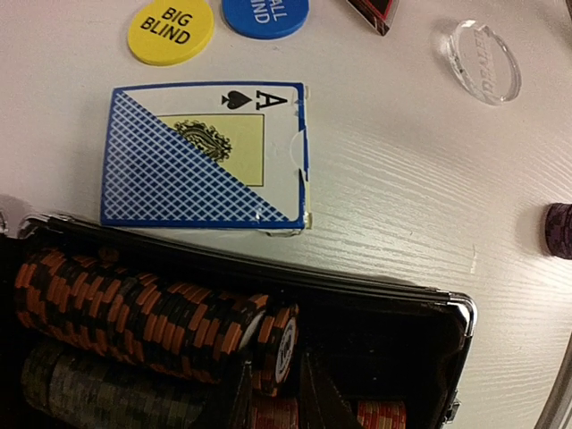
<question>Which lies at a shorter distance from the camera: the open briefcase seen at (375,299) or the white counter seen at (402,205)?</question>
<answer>open briefcase</answer>
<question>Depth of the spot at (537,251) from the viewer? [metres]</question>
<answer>0.156</answer>
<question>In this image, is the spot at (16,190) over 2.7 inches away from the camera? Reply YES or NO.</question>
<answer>YES</answer>
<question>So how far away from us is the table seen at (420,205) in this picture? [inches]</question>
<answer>5.9</answer>
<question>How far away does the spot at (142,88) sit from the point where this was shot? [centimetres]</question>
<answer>12.2</answer>
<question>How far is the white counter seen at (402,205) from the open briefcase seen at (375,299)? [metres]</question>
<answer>0.059</answer>
